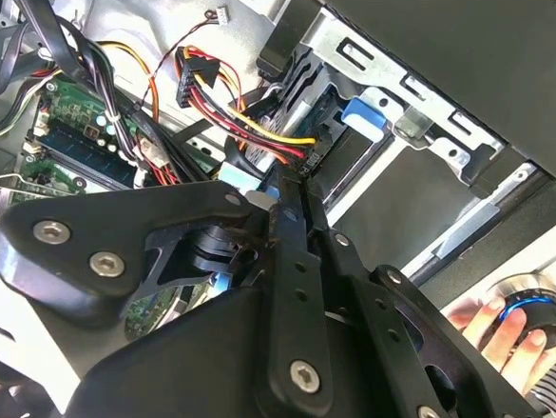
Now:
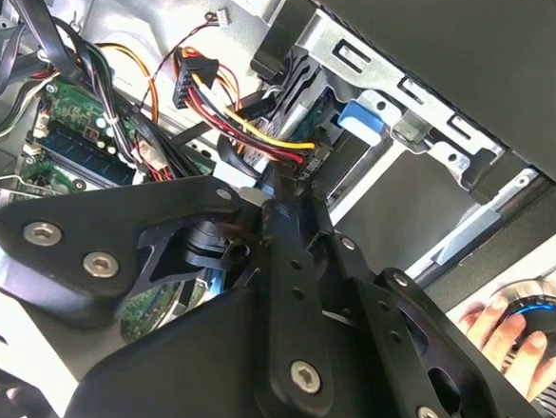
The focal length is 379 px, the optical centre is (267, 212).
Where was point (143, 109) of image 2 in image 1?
[143, 106]
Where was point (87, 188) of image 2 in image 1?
[88, 186]
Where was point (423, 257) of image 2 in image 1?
[424, 251]
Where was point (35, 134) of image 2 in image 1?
[35, 133]
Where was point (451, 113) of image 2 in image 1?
[452, 109]
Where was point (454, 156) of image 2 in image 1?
[455, 152]
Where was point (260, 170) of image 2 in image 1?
[264, 170]
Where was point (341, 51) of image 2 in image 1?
[345, 49]
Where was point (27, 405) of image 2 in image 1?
[29, 402]
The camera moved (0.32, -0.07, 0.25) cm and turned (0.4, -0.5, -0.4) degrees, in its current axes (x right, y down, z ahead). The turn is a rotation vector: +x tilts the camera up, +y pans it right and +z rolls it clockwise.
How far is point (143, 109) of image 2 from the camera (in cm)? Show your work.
Same point in image 1: (143, 106)
Lens distortion: small
With the camera's turn undone = (143, 106) rotated by (-0.4, 0.5, 0.4) degrees = (148, 108)
Shift in x = 148 - 143 = 5 px, too small to triangulate
Estimated depth: about 29.7 cm
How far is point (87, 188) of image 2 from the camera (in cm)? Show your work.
Same point in image 1: (88, 186)
Lens distortion: small
With the camera's turn undone = (88, 186) rotated by (-0.4, 0.5, 0.4) degrees = (92, 188)
Shift in x = 92 - 87 = 5 px, too small to triangulate
Estimated depth: about 33.2 cm
